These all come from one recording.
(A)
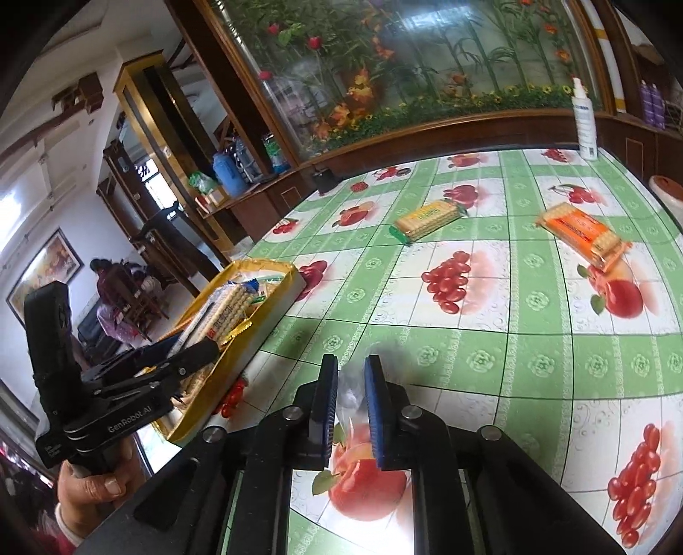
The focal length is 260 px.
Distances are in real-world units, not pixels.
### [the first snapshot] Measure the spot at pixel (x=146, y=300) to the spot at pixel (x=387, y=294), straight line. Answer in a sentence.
The estimated distance from the spot at pixel (x=387, y=294) to the spot at pixel (x=146, y=300) is 3337 millimetres.

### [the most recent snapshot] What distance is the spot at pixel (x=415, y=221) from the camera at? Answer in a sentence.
From the lens, the spot at pixel (x=415, y=221) is about 336 millimetres away.

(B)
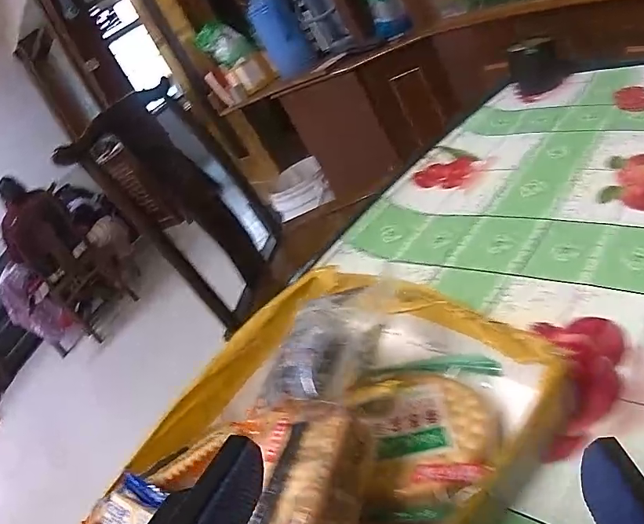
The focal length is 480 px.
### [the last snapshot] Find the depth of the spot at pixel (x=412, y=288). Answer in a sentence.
The spot at pixel (x=412, y=288) lies at roughly 254 millimetres from the camera.

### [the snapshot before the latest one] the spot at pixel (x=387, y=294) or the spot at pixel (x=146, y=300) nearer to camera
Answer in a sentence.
Looking at the spot at pixel (x=387, y=294) and the spot at pixel (x=146, y=300), what sits nearer the lens is the spot at pixel (x=387, y=294).

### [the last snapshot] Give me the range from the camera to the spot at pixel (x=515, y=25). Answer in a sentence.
The distance from the camera to the spot at pixel (x=515, y=25) is 1078 millimetres.

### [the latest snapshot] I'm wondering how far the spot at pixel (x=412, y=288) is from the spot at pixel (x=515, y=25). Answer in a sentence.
The spot at pixel (x=515, y=25) and the spot at pixel (x=412, y=288) are 1128 millimetres apart.

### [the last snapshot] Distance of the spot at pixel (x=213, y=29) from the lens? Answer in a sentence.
The camera is separated from the spot at pixel (x=213, y=29) by 1777 millimetres.

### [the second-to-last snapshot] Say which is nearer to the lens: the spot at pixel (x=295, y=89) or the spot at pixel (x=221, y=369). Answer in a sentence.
Of the spot at pixel (x=295, y=89) and the spot at pixel (x=221, y=369), the camera is closer to the spot at pixel (x=221, y=369).

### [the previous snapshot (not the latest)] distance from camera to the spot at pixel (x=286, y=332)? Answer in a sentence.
Seen from the camera, the spot at pixel (x=286, y=332) lies at a depth of 313 millimetres.

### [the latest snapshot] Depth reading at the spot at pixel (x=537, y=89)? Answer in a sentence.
The distance from the camera to the spot at pixel (x=537, y=89) is 478 millimetres.

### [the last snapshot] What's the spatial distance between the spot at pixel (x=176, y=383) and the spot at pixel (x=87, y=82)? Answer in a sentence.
The spot at pixel (x=176, y=383) and the spot at pixel (x=87, y=82) sit about 2516 millimetres from each other.

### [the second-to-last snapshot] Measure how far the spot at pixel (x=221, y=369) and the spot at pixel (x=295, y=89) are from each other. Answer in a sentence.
From the spot at pixel (x=221, y=369) to the spot at pixel (x=295, y=89) it is 1494 millimetres.

